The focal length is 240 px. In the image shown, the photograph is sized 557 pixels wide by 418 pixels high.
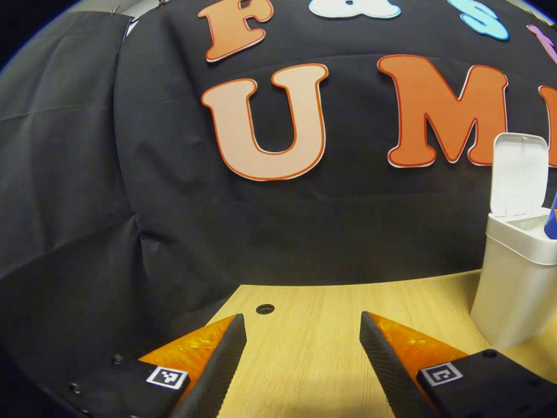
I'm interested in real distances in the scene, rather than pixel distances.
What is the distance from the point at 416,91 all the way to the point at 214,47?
50.1 centimetres

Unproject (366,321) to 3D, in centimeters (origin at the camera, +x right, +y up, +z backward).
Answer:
(5.3, -7.9, -12.1)

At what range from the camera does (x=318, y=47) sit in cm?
39.6

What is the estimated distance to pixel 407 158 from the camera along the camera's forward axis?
1.429 ft

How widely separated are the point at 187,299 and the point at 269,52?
0.786 metres

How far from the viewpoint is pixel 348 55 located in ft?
1.268

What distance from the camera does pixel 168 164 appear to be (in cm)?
54.5

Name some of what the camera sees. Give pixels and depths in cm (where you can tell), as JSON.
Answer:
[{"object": "lid", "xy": [518, 175]}, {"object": "bin", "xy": [526, 284]}, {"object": "bare wooden bench", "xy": [306, 386], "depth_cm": 29.4}, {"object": "can", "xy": [555, 228]}]

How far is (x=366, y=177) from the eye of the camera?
0.480 m

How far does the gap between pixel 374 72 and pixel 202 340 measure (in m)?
0.555

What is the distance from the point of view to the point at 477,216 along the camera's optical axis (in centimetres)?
42.1

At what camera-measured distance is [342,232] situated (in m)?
0.540

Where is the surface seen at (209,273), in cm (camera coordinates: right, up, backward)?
(-21.0, -21.6, -65.3)

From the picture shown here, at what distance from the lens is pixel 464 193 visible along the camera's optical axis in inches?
16.47

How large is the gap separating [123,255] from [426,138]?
766mm

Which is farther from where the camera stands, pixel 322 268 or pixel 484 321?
pixel 322 268

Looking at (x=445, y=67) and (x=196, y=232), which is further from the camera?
(x=196, y=232)
